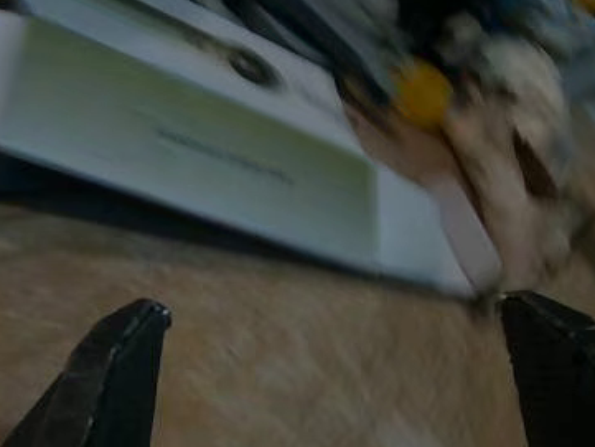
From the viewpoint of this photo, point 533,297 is 104 mm away.
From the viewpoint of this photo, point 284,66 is 253 mm away.
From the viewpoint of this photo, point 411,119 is 316 mm away.
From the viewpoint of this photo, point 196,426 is 166 mm away.
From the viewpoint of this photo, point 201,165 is 192 mm away.
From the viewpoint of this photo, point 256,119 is 216 mm away.
